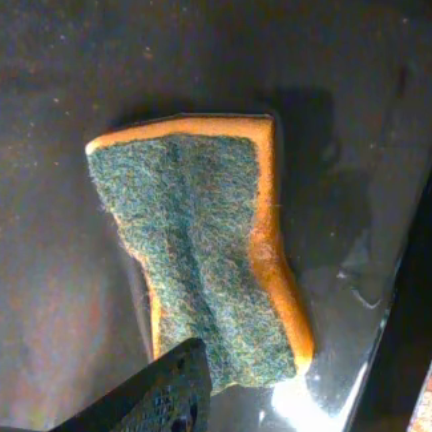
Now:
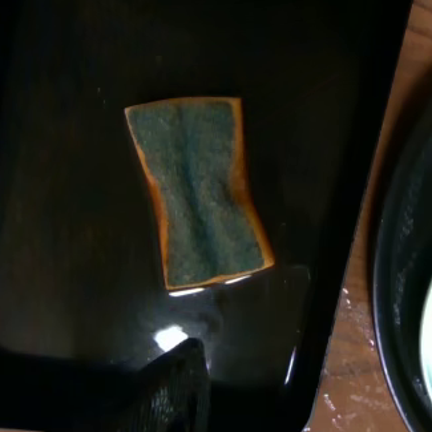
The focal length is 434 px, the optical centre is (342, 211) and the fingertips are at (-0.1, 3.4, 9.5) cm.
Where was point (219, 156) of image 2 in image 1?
[233, 221]
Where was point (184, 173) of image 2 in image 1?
[180, 243]
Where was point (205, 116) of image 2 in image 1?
[211, 159]
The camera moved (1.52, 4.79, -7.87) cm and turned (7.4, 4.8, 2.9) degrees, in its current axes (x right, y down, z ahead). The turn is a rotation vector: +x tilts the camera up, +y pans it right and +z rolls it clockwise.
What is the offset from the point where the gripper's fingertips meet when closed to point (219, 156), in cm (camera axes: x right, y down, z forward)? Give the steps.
Same point in image 1: (233, 221)
Lens distortion: small
Without the rotation = (233, 221) rotated by (-7.4, -4.8, -2.9) degrees = (194, 285)
Disparity in y = 285 − 156 = 129 px
Pixels from centre = 285 − 211 = 74 px
Depth = (focal length × move down − pixels from centre × move ahead) / disparity = (434 × 4.79 − 74 × (-7.87)) / 129 = (2078.86 − (-582.38)) / 129 = 2661.24 / 129 = 20.6 cm
Right of the camera = (x − centre x) × depth / focal length = (219 − 342) × 20.6 / 434 = -5.8 cm
Down from the camera = (y − centre y) × depth / focal length = (156 − 211) × 20.6 / 434 = -2.6 cm
Offset = (right, down, depth) − fingertips = (-5.8, -2.6, 20.6) − (-0.1, 3.4, 9.5) = (-5.7, -6.0, 11.1) cm
Between the fingers? no
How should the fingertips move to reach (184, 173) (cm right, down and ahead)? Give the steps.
Same point in image 1: (180, 243)
Lens distortion: small
Without the rotation = (180, 243) rotated by (-7.4, -4.8, -2.9) degrees = (137, 312)
Disparity in y = 312 − 173 = 139 px
Pixels from centre = 312 − 211 = 101 px
Depth = (focal length × move down − pixels from centre × move ahead) / disparity = (434 × 4.79 − 101 × (-7.87)) / 139 = (2078.86 − (-794.87)) / 139 = 2873.73 / 139 = 20.7 cm
Right of the camera = (x − centre x) × depth / focal length = (184 − 342) × 20.7 / 434 = -7.5 cm
Down from the camera = (y − centre y) × depth / focal length = (173 − 211) × 20.7 / 434 = -1.8 cm
Offset = (right, down, depth) − fingertips = (-7.5, -1.8, 20.7) − (-0.1, 3.4, 9.5) = (-7.4, -5.2, 11.2) cm
Between the fingers? no
